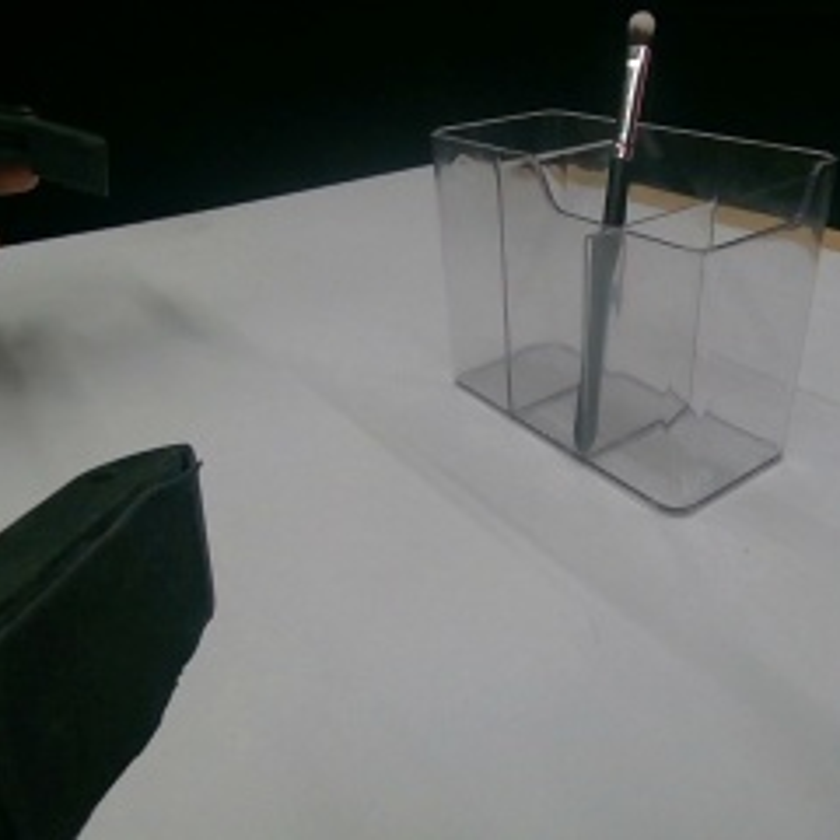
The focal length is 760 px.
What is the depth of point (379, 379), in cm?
32.7
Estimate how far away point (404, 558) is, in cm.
22.8
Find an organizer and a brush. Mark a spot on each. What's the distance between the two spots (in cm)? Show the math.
Organizer: at (631, 299), depth ~ 21.7 cm
Brush: at (610, 246), depth ~ 21.6 cm
Gap across the image ~ 1.6 cm
Depth gap = 21.7 - 21.6 = 0.1 cm
Total distance = sqrt(gap across the image**2 + depth gap**2) = sqrt(1.6**2 + 0.1**2) = 1.6 cm
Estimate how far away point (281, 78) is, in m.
0.831
